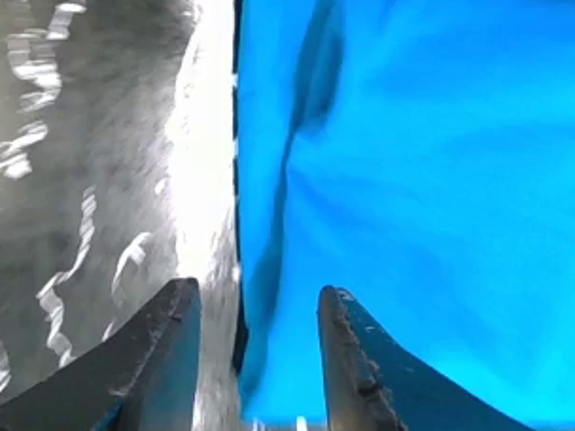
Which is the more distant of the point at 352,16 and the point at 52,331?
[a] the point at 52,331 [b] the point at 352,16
[a]

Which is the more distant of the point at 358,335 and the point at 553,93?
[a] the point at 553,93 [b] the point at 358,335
[a]

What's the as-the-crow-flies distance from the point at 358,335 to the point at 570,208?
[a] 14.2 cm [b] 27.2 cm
[a]

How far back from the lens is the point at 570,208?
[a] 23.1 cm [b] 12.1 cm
[a]

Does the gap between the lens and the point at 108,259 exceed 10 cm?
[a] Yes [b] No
[a]

